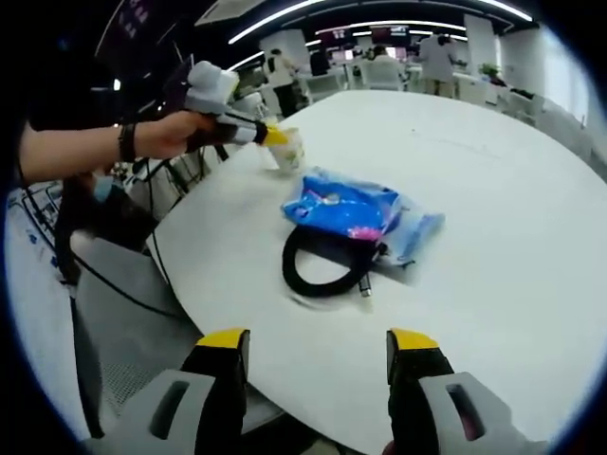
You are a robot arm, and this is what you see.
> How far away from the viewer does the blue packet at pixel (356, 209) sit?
23.1 cm
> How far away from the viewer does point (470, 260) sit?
18.9 cm
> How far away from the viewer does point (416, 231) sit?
22.0 cm
